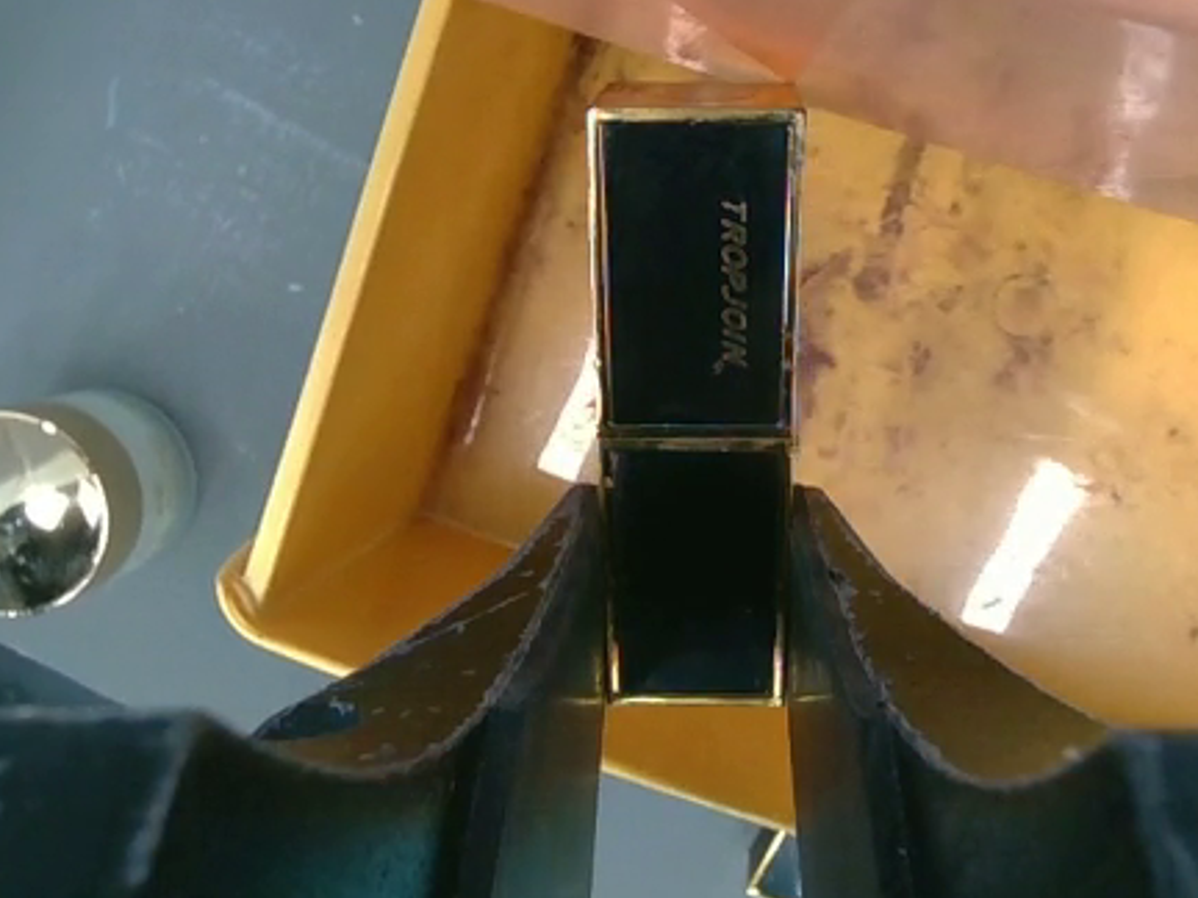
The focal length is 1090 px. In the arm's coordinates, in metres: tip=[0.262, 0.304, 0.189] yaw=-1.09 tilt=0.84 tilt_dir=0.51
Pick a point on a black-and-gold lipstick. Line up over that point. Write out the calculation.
Black-and-gold lipstick: pixel (700, 284)
Where the gripper would land: (702, 508)
Error right in the picture ~ 0.000 m
Error up in the picture ~ 0.029 m
Picture right, in the arm's axes = (cos(yaw), sin(yaw)) = (cos(-1.09), sin(-1.09)) = (0.462, -0.887)
Picture up, in the arm's axes = (-sin(yaw), cos(yaw)) = (0.887, 0.462)
Move = error right * picture right + error up * picture up = 0.000 * (0.462, -0.887) + 0.029 * (0.887, 0.462) = (0.026, 0.013) m
New position = tip + move = (0.262, 0.304) + (0.026, 0.013) = (0.288, 0.317) m
Length of the move = sqrt(0.026**2 + 0.013**2) = 0.029 m
Lined up to begin with (within 0.02 m)? 0.029 >= 0.02, so no
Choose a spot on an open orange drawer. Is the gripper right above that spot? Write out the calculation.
Open orange drawer: pixel (384, 353)
Where the gripper would land: (702, 508)
Error right in the picture ~ -0.048 m
Error up in the picture ~ 0.020 m
Picture right, in the arm's axes = (cos(yaw), sin(yaw)) = (cos(-1.09), sin(-1.09)) = (0.462, -0.887)
Picture up, in the arm's axes = (-sin(yaw), cos(yaw)) = (0.887, 0.462)
Move = error right * picture right + error up * picture up = -0.048 * (0.462, -0.887) + 0.020 * (0.887, 0.462) = (-0.004, 0.052) m
New position = tip + move = (0.262, 0.304) + (-0.004, 0.052) = (0.258, 0.356) m
Length of the move = sqrt((-0.004)**2 + 0.052**2) = 0.052 m
Lined up (within 0.02 m)? 0.052 >= 0.02, so no
